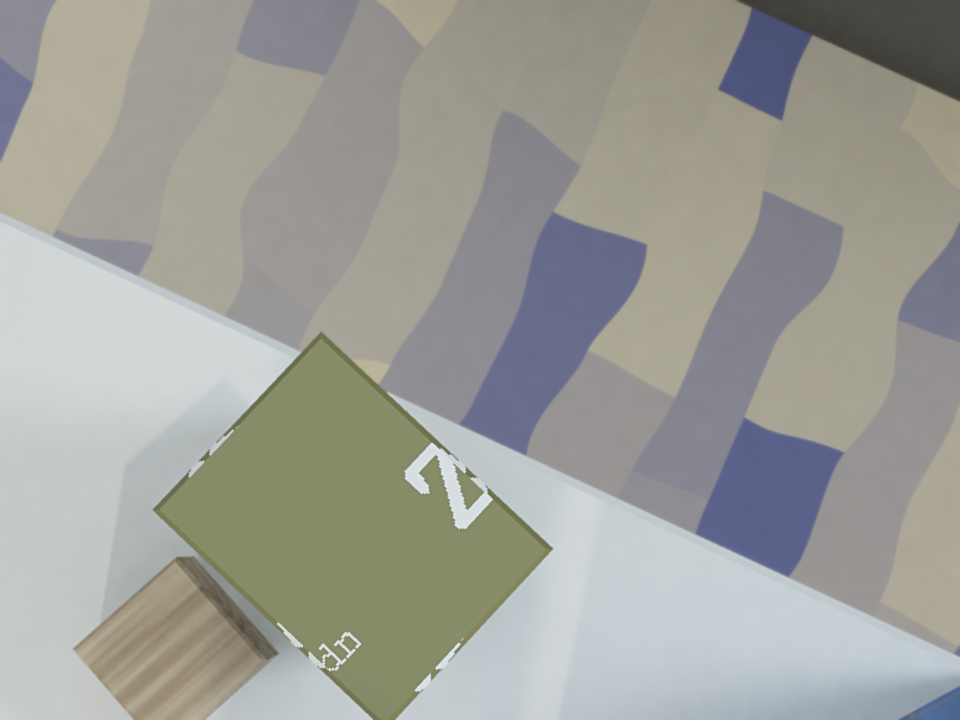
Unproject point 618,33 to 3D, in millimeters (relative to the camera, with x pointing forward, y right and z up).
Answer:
(1239, 84, 198)

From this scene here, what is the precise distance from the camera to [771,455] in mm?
1216

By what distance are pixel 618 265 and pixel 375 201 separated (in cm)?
15.1

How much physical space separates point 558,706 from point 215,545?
7.81 inches

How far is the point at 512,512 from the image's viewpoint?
0.28 meters

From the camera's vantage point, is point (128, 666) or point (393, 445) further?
point (128, 666)

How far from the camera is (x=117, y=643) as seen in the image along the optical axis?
1.421ft

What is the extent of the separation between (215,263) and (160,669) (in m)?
0.81

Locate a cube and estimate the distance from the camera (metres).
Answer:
(176, 646), 0.433 metres

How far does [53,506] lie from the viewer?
465 millimetres

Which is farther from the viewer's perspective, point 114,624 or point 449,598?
point 114,624

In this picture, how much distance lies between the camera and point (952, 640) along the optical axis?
1206 millimetres

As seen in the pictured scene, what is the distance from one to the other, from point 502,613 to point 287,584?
19.0 cm

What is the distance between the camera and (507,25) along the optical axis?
4.066 ft

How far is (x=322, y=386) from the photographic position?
280 millimetres

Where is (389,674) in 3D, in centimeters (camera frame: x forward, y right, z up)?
(27.6, -1.2, -4.2)

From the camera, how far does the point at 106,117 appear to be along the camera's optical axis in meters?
1.23

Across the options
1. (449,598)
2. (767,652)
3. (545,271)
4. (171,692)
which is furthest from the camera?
(545,271)
